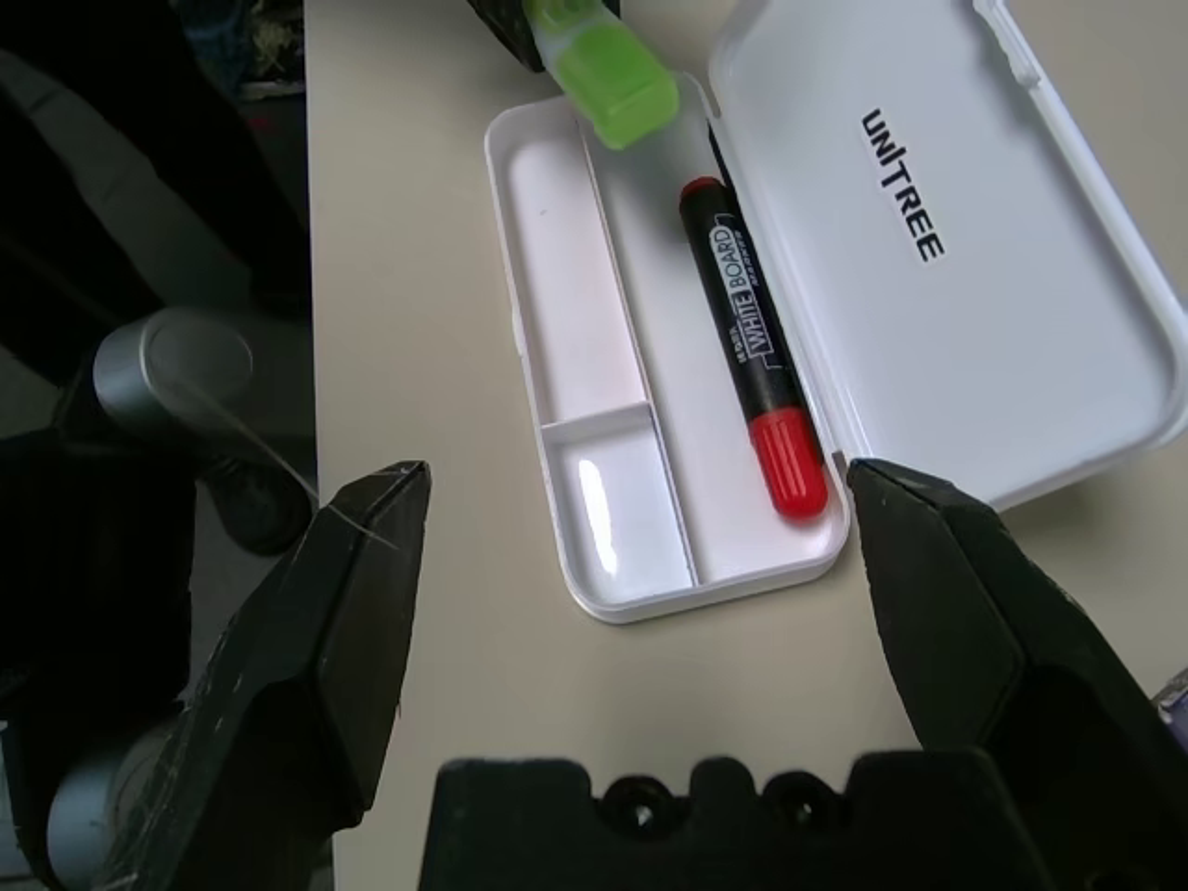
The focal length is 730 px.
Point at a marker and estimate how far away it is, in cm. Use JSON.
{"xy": [748, 329], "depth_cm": 23.5}
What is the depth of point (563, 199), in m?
0.282
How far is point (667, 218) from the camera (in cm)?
26.9
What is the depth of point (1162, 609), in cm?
20.3
